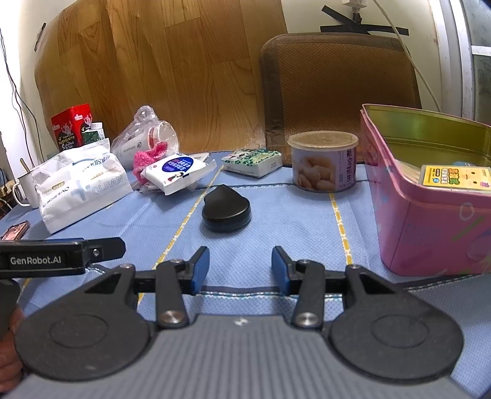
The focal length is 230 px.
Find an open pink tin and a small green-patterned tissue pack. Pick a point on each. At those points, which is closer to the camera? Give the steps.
Open pink tin: pixel (429, 221), depth: about 10.7 cm
Small green-patterned tissue pack: pixel (251, 157), depth: about 32.8 cm
Compare the depths: 10.7 < 32.8
Closer: open pink tin
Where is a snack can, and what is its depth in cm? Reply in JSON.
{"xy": [323, 160], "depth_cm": 24.0}
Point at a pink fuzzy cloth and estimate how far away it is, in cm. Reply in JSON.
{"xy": [147, 156], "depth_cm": 34.9}
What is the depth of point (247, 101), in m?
0.492
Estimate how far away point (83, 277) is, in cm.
18.3
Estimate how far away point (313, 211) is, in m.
0.227
